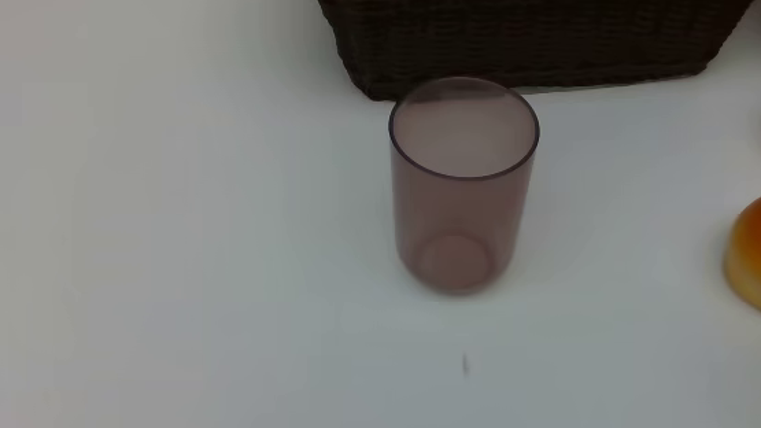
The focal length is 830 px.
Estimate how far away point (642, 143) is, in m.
0.51
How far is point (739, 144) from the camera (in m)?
0.52
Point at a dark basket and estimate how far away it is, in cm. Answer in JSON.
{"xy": [510, 18], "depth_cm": 47.4}
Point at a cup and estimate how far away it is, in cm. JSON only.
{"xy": [464, 135], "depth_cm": 39.9}
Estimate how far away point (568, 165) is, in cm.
49.8
